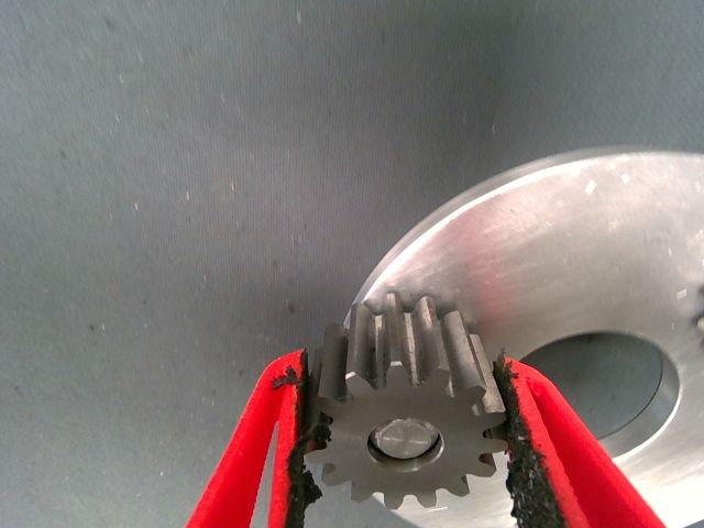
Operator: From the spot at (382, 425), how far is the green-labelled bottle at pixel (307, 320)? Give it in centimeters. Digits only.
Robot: not in frame
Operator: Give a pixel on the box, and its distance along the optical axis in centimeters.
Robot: not visible
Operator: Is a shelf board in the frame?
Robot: no
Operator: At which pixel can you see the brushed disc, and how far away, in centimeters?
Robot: (572, 265), 9.8 centimeters
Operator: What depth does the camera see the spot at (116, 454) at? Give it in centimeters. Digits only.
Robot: 14.7
